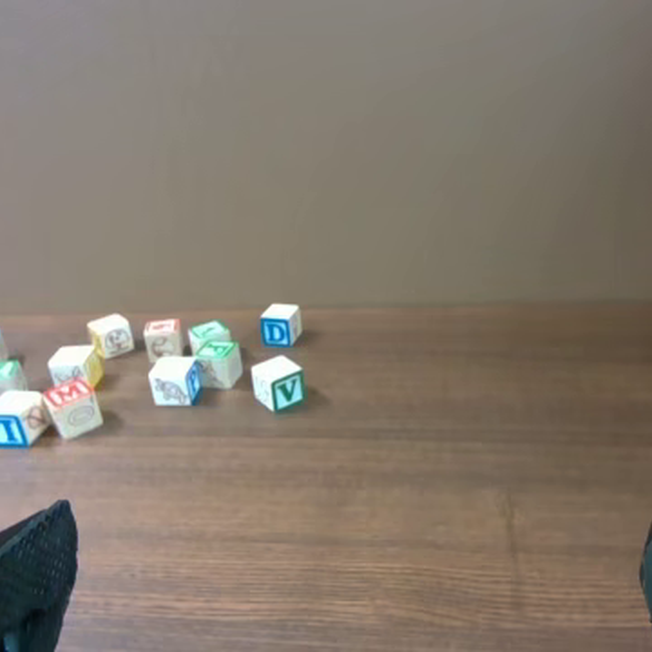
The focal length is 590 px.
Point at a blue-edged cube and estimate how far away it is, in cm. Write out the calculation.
Pixel: (17, 419)
Endpoints: (16, 390), (16, 446)
Span in the image = 446 - 390 = 56 px
Real span ≈ 4.1 cm
Depth = focal length * real span / span in the image = 590 * 4.1 / 56 = 43.2 cm
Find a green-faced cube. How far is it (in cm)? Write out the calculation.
Pixel: (279, 379)
Endpoints: (254, 390), (303, 378)
Span in the image = sqrt((303 - 254)^2 + (390 - 378)^2) = 50 px
Real span ≈ 4.0 cm
Depth = focal length * real span / span in the image = 590 * 4.0 / 50 = 47.2 cm
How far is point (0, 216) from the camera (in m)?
0.610
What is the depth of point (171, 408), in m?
0.469
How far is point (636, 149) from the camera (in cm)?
54.8
